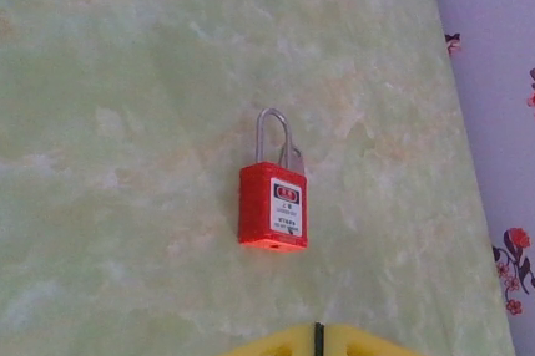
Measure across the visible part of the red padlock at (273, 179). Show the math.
Actual span ≈ 4.1 cm
Opposite edges: (240, 179), (306, 179)
Apparent span = 306 − 240 = 66 px
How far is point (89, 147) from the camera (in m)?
0.213
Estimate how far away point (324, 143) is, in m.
0.366
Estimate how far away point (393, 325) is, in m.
0.387
